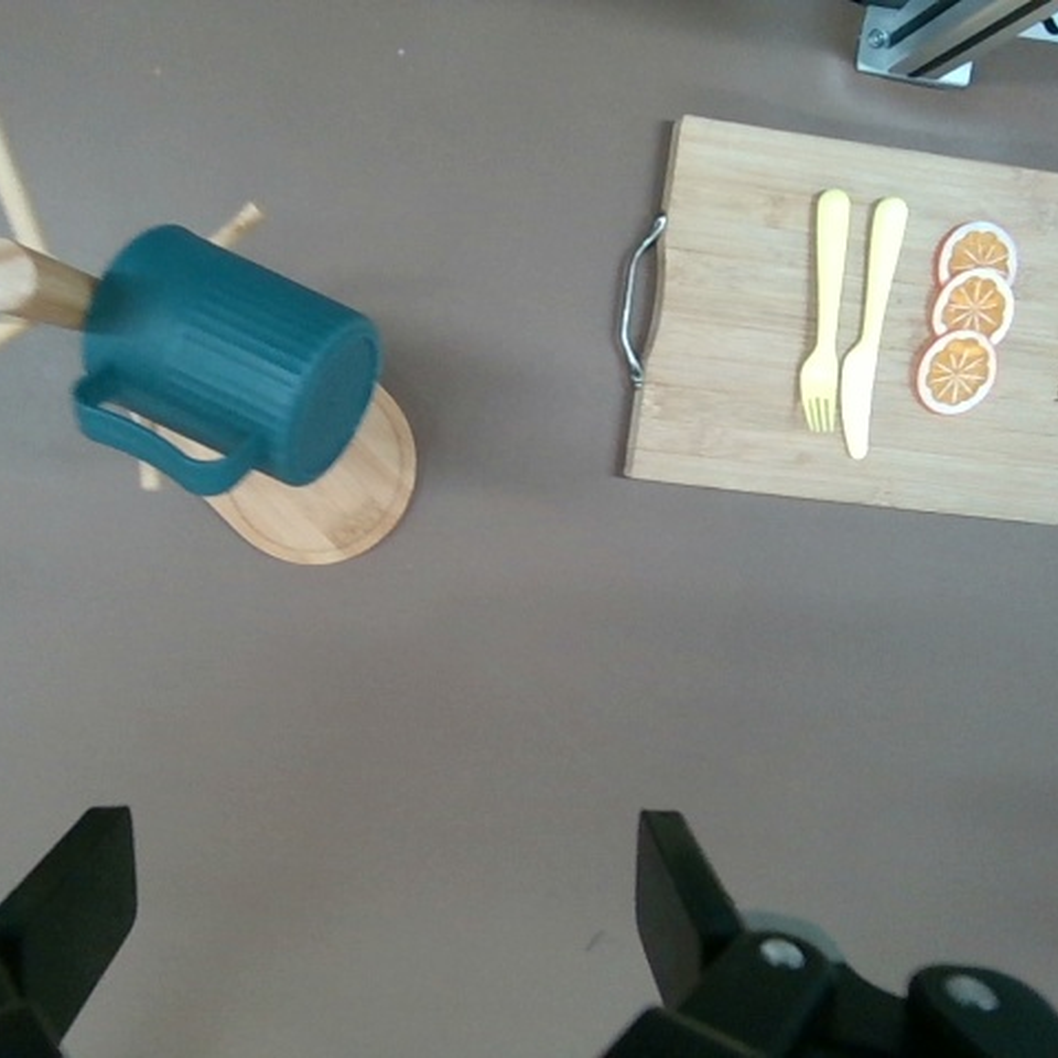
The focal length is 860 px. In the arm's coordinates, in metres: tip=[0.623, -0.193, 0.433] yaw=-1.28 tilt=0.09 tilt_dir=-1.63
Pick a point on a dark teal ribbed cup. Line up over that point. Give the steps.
Dark teal ribbed cup: pixel (203, 342)
Going straight down, the gripper lands at: (372, 555)
Gap right in the image ≈ -0.062 m
Gap up in the image ≈ 0.119 m
Image right, in the arm's axes = (cos(yaw), sin(yaw)) = (cos(-1.28), sin(-1.28)) = (0.287, -0.958)
Image up, in the arm's axes = (-sin(yaw), cos(yaw)) = (0.958, 0.287)
Move = gap right × image right + gap up × image up = -0.062 × (0.287, -0.958) + 0.119 × (0.958, 0.287) = (0.096, 0.094) m
New position = tip + move = (0.623, -0.193) + (0.096, 0.094) = (0.719, -0.099) m
Length of the move = √(0.096² + 0.094²) = 0.134 m
Already lined up (within 0.02 m)? 0.134 ≥ 0.02, so no
